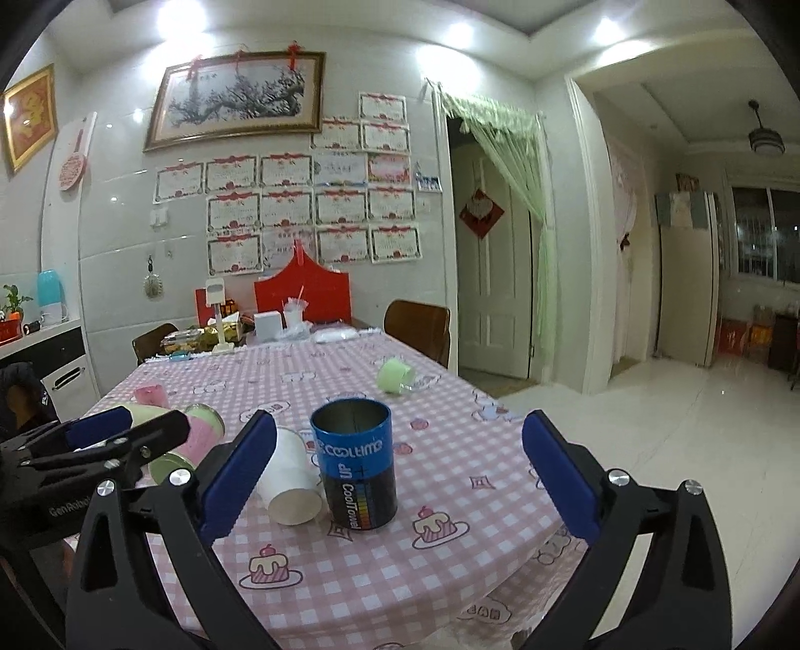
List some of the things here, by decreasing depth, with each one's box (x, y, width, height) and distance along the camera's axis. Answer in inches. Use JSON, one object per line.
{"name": "white paper cup", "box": [283, 308, 21, 21], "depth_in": 41.8}
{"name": "brown wooden chair", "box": [384, 300, 66, 68], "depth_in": 40.7}
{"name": "white box", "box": [254, 311, 30, 31], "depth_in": 40.4}
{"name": "brown wooden chair", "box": [132, 323, 46, 42], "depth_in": 32.5}
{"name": "light green cup", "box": [376, 358, 40, 36], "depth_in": 20.5}
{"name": "small pink cup", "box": [134, 384, 36, 25], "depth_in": 15.2}
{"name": "white paper cup", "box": [256, 427, 66, 99], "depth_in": 8.9}
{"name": "blue and black can", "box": [310, 398, 88, 132], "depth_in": 8.2}

